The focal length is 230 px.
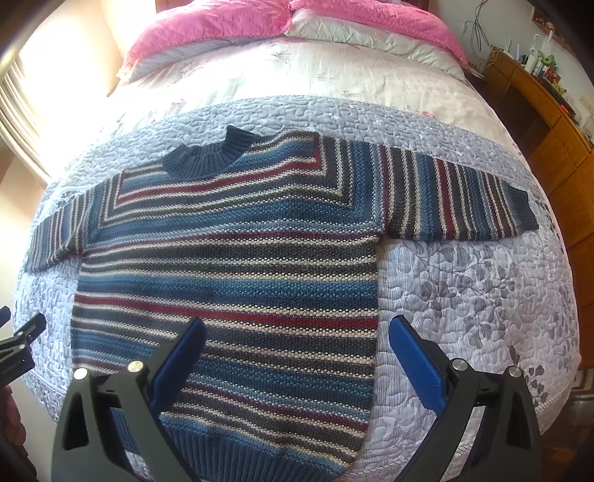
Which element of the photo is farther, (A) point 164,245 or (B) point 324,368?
(A) point 164,245

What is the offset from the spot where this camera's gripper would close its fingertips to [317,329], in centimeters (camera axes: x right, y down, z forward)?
(2.2, 4.7, 10.9)

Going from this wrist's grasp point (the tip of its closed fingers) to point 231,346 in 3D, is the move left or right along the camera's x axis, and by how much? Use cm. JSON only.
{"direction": "left", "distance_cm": 7.5}

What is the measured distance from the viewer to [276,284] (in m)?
0.26

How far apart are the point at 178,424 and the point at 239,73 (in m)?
0.72

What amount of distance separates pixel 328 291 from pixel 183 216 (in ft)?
0.77

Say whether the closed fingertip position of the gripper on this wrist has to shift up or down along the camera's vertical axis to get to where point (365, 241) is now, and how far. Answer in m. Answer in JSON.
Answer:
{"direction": "up", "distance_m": 0.050}

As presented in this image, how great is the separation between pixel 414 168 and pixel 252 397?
15.52 inches

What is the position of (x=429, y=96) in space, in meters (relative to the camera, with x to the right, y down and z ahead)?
(0.362, -0.427, 0.433)

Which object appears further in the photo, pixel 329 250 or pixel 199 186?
pixel 199 186

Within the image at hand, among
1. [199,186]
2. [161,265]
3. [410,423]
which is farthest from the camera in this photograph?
[199,186]

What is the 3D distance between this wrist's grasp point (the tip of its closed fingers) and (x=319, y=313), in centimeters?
12.1

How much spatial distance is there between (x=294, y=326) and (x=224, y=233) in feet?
0.48

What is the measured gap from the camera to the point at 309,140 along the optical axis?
1.065 feet

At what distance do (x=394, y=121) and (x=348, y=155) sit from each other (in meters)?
0.17

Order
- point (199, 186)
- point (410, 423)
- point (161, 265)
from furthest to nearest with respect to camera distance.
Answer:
point (199, 186) > point (161, 265) > point (410, 423)

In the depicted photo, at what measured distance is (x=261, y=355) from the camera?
23.1cm

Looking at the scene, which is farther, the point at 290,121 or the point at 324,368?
the point at 290,121

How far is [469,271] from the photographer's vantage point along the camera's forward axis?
0.26m

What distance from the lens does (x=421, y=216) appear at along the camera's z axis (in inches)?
11.19

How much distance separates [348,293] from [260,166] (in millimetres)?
224

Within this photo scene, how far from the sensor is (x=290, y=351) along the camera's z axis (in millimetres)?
231

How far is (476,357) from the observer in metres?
0.22

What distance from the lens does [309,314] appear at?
9.63 inches

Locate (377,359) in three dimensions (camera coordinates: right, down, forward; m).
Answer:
(0.092, 0.121, 0.227)

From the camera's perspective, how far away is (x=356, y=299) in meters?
0.25

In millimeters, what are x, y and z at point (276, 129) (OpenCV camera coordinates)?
(-36, -220, 364)
